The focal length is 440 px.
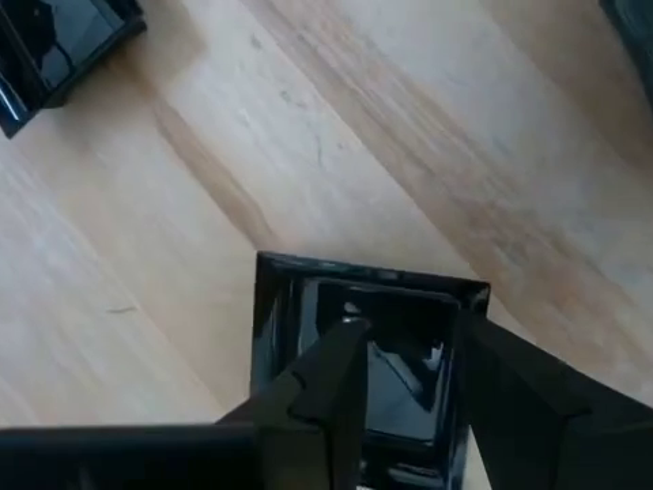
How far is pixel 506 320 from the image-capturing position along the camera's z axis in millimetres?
117

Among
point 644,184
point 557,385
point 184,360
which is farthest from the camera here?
point 184,360

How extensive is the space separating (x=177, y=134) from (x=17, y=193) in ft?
0.234

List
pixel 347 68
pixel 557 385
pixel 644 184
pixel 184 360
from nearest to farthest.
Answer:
pixel 557 385, pixel 644 184, pixel 347 68, pixel 184 360

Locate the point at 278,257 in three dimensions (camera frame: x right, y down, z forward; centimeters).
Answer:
(-1.4, 0.4, 13.4)

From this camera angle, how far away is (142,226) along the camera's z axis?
152mm

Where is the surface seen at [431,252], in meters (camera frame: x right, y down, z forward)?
(0.030, 0.002, 0.122)

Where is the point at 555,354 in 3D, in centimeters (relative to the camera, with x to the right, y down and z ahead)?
(6.2, 3.0, 11.4)

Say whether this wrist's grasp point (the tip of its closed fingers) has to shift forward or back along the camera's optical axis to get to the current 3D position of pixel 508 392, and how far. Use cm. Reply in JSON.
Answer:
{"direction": "back", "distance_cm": 3.7}

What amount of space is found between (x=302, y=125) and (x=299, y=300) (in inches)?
2.00

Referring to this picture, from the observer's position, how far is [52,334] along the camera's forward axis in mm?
171

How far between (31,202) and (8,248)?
2.2 cm

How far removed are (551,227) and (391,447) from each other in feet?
0.249

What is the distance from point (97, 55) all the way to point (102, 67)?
11 mm

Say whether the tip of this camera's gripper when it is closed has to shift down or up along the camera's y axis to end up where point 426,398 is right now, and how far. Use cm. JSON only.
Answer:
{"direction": "down", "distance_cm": 2.3}

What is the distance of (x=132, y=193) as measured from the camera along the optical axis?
0.152 metres

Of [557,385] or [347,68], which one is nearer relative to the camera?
[557,385]

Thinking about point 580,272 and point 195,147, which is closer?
point 580,272

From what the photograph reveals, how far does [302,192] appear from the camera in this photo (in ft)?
0.434

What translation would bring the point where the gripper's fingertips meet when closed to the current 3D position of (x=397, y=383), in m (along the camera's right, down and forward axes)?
(0.000, 0.019, 0.014)

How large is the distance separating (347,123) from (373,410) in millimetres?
82

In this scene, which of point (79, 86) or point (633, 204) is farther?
point (79, 86)

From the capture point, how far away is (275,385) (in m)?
0.070

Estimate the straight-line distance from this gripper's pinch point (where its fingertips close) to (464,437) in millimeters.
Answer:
40

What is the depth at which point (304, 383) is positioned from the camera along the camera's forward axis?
7.0cm

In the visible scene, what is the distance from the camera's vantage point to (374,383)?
0.124 metres

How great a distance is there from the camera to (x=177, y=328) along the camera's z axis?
15.2 centimetres
